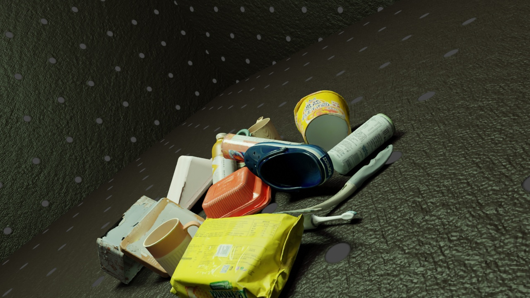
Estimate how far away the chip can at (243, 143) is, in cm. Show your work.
Edge pixels: (226, 134), (300, 144)
True size across the view ≈ 18.7 cm
Size in pixels = √((300 − 226)² + (144 − 134)²) = 75 px
Focal length ≈ 380 px
Depth = focal length × true size / size in pixels = 380 × 18.7 / 75 = 94.7 cm
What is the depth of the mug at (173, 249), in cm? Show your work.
Edge pixels: (197, 221), (167, 273)
True size across the view ≈ 12.4 cm
Size in pixels = √((197 − 167)² + (273 − 221)²) = 60 px
Depth = focal length × true size / size in pixels = 380 × 12.4 / 60 = 78.5 cm
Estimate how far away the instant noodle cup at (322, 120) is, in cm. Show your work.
Edge pixels: (326, 90), (326, 151)
True size across the view ≈ 14.6 cm
Size in pixels = 151 − 90 = 61 px
Depth = focal length × true size / size in pixels = 380 × 14.6 / 61 = 91.0 cm
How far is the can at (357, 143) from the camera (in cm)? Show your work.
Edge pixels: (333, 167), (391, 120)
True size across the view ≈ 15.4 cm
Size in pixels = √((391 − 333)² + (167 − 120)²) = 75 px
Depth = focal length × true size / size in pixels = 380 × 15.4 / 75 = 78.0 cm
